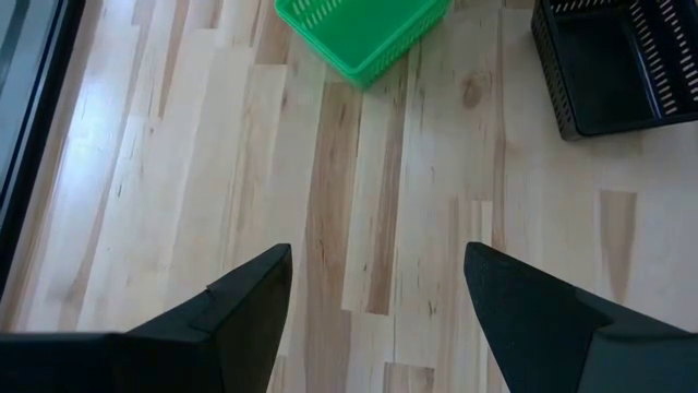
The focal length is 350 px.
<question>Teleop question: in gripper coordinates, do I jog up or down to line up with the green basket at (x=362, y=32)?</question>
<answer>up</answer>
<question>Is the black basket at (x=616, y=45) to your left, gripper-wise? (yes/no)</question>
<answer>no</answer>
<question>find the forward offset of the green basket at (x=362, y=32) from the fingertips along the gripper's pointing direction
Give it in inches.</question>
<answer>12.8 inches</answer>
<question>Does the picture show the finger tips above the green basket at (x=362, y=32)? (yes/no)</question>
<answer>no</answer>
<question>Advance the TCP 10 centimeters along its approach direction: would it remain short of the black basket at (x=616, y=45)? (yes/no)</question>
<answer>yes</answer>
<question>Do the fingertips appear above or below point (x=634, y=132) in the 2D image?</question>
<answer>below</answer>
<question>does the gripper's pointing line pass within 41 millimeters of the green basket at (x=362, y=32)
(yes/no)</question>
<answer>no</answer>
